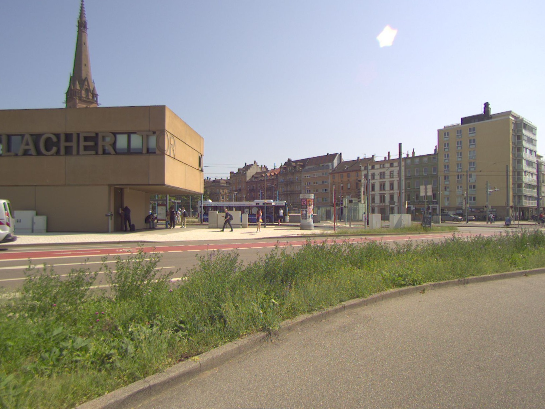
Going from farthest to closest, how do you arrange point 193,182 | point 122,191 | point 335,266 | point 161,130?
point 193,182
point 122,191
point 161,130
point 335,266

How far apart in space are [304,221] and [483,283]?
20.5 metres

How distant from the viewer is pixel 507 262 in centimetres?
813

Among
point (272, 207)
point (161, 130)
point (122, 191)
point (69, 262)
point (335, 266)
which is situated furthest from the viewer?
point (272, 207)

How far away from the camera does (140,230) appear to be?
20057 mm

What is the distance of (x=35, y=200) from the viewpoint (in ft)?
67.1

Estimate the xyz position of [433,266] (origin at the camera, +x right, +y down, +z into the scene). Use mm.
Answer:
(3268, 1213, 6946)

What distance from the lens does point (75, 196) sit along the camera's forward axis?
2038 cm

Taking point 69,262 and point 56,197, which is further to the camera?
point 56,197

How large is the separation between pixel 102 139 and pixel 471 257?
66.3ft

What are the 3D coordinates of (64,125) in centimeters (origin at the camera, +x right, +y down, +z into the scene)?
(-1293, -471, 2045)

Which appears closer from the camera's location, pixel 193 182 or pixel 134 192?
pixel 134 192

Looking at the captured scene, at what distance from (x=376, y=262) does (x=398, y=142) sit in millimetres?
24386

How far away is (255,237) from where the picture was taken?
17.7 m

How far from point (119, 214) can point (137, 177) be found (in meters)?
3.57

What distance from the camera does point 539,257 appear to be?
9.05 meters

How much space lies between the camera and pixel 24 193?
20.6 meters

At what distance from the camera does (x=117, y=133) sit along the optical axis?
67.4 feet

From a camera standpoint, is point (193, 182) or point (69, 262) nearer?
point (69, 262)

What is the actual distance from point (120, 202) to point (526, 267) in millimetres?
21418

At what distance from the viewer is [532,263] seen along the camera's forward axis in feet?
29.0

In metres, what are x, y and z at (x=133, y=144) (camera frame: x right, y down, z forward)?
(-8.61, -3.55, 20.50)

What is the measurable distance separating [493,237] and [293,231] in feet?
41.4
